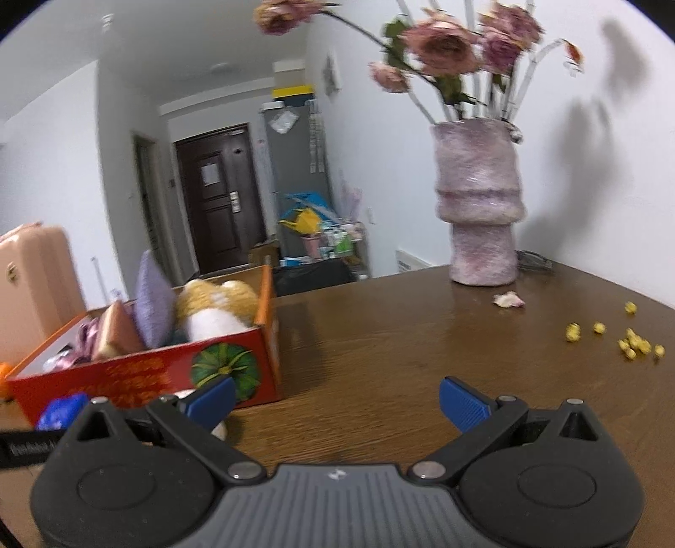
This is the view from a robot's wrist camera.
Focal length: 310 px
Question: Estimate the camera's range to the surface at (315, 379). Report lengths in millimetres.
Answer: 282 millimetres

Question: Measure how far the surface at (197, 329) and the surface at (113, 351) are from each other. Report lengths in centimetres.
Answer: 8.4 centimetres

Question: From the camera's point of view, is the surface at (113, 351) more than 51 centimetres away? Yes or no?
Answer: no

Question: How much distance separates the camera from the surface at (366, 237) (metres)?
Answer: 1.940 metres

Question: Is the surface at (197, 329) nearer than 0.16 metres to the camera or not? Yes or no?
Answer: no

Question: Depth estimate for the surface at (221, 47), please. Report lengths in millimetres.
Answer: 2294 millimetres

